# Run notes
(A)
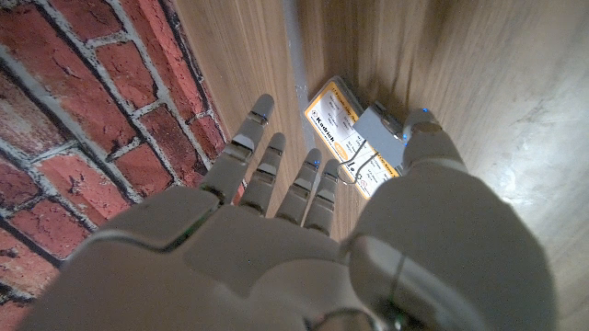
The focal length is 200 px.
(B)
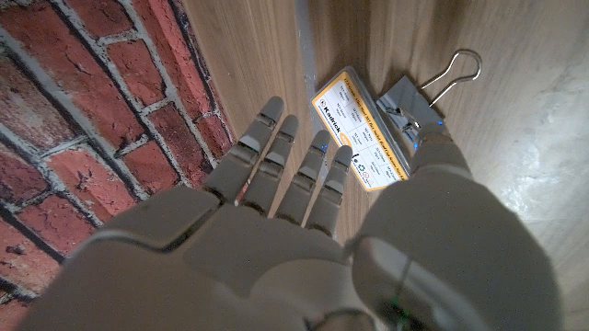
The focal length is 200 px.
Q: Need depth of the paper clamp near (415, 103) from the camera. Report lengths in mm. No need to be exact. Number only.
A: 176
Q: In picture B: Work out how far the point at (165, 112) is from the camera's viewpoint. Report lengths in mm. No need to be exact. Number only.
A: 373
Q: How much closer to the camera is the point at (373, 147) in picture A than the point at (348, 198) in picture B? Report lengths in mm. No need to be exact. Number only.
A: 137
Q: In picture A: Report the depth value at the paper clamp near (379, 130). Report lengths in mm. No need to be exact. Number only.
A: 174
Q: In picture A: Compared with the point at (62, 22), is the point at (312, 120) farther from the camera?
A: no
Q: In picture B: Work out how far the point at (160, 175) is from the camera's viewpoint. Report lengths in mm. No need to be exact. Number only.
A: 378
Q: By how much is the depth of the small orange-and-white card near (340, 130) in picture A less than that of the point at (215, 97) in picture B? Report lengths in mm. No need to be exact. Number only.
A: 226
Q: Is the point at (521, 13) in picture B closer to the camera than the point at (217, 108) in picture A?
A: yes
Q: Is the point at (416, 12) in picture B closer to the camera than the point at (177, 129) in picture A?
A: yes
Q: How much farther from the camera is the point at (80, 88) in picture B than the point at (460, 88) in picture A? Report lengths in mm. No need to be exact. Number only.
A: 139
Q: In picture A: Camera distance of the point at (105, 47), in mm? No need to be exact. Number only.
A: 304
